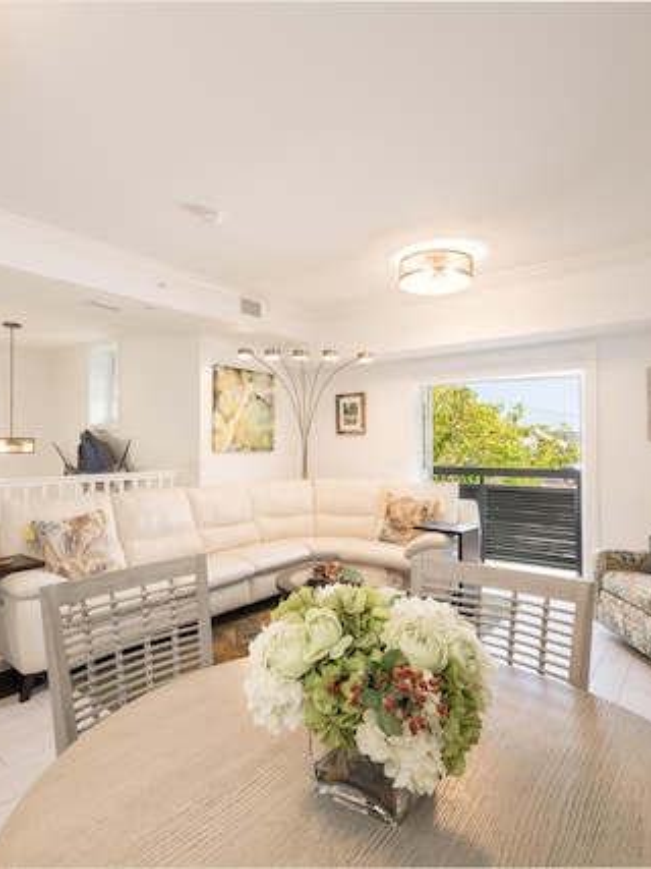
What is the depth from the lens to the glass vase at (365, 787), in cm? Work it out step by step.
Edges: (315, 762), (411, 810)
Actual size across the view: about 16.9 cm
Apparent size = sqrt((411 - 315)^2 + (810 - 762)^2) = 107 px
Focal length: about 540 px
Distance = focal length * actual size / apparent size = 540 * 16.9 / 107 = 85.3 cm
